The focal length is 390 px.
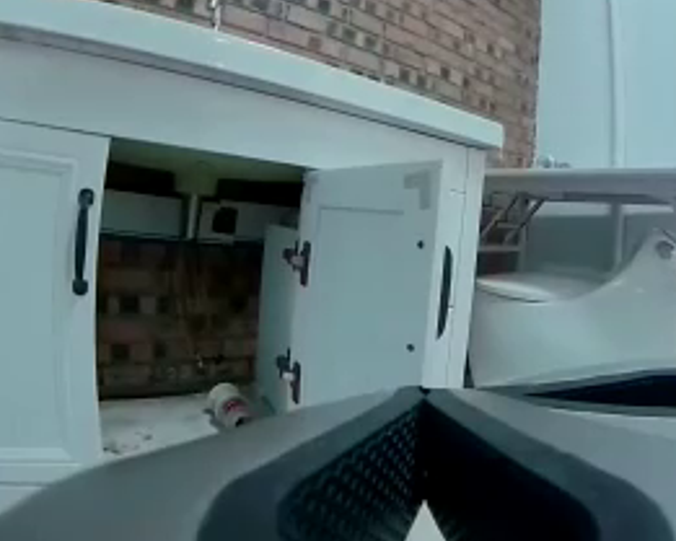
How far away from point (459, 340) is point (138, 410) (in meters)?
0.636

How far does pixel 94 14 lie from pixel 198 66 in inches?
5.37

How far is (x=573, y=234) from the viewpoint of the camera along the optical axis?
1364 millimetres

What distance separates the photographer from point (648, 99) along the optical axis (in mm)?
1066

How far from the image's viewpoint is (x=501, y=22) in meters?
1.346

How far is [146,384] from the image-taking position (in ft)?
3.218

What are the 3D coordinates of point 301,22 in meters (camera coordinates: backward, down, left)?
(-0.986, -0.698, 0.130)

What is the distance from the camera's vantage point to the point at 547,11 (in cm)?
141.5

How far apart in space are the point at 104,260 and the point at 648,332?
1294 mm

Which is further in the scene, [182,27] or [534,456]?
[182,27]

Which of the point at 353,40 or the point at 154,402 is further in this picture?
the point at 353,40

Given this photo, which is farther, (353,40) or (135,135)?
(353,40)

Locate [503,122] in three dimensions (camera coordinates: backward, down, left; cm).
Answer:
(-144.7, -61.4, -68.3)

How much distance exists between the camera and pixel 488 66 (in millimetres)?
1353

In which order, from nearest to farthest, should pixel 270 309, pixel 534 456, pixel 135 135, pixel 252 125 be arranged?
pixel 534 456, pixel 135 135, pixel 252 125, pixel 270 309

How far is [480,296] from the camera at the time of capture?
1062 mm

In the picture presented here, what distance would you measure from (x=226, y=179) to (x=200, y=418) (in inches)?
20.28

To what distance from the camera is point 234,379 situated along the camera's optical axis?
1085mm

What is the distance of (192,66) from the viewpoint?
440 mm

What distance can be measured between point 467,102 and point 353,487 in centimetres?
150.0

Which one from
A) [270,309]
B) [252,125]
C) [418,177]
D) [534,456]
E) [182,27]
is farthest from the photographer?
[270,309]

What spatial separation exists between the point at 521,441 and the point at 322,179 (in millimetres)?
492

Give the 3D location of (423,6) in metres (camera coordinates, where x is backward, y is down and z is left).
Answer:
(-1.158, -0.932, -0.270)
